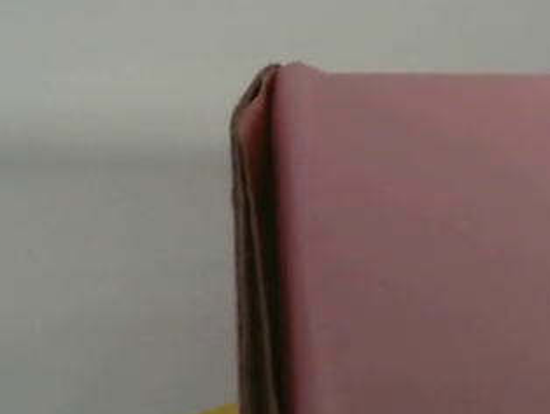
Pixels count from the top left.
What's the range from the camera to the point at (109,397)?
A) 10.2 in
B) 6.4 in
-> A
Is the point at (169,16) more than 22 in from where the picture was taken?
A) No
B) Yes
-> A
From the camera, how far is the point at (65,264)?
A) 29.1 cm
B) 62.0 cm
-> A
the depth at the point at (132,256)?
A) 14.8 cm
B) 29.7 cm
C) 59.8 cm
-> B
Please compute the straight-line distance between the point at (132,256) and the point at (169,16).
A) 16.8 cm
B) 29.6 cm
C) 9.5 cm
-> A
